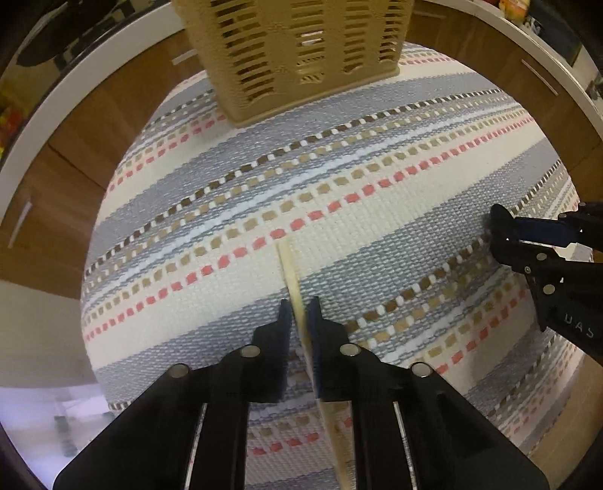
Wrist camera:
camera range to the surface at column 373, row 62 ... 14.7 cm
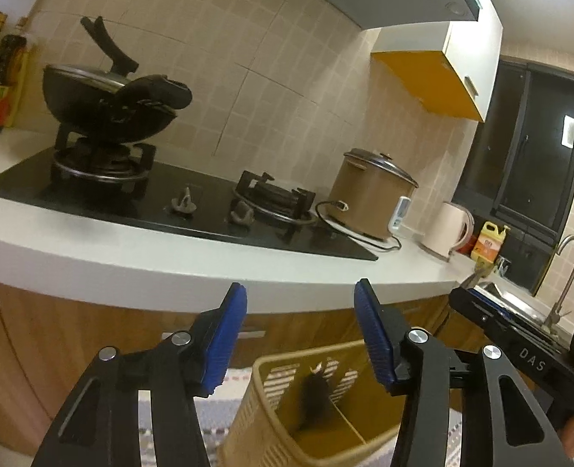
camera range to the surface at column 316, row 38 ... 72.8 cm
